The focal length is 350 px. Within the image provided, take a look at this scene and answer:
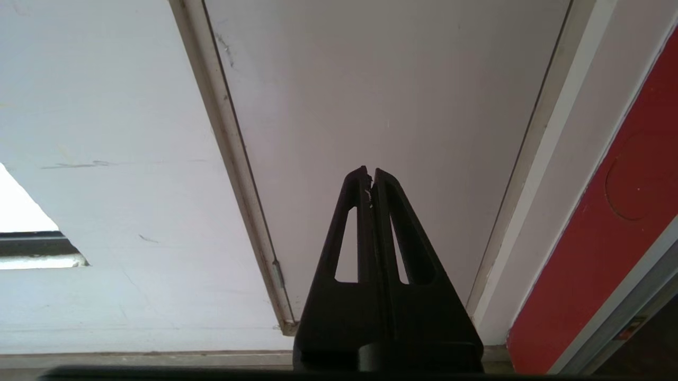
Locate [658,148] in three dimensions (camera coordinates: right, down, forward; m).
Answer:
(0.445, -0.062, 0.483)

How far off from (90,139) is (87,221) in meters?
0.23

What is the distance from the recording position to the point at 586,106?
531 mm

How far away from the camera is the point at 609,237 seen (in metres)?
0.58

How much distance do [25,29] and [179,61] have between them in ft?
0.66

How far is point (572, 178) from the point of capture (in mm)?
621

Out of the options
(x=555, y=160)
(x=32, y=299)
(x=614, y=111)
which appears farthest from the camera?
(x=32, y=299)

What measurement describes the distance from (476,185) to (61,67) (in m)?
0.72

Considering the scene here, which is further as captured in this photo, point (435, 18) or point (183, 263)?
point (183, 263)

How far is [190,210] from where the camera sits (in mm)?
683

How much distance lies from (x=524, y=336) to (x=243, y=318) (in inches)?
29.62

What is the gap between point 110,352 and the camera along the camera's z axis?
1.11m

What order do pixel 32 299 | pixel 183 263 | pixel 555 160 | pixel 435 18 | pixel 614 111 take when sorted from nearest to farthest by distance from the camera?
pixel 435 18 < pixel 614 111 < pixel 555 160 < pixel 183 263 < pixel 32 299

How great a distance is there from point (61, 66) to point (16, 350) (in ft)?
3.74

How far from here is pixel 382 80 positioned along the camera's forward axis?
536 millimetres

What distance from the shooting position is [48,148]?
0.59 metres

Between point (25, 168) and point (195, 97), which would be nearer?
point (195, 97)

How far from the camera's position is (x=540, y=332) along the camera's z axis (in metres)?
0.80

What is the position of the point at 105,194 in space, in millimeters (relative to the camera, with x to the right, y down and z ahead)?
(-455, 4, 657)

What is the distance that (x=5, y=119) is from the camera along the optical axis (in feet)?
1.82

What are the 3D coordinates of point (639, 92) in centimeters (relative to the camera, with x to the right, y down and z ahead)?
(44.1, -14.8, 50.8)

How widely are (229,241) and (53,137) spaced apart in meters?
0.35
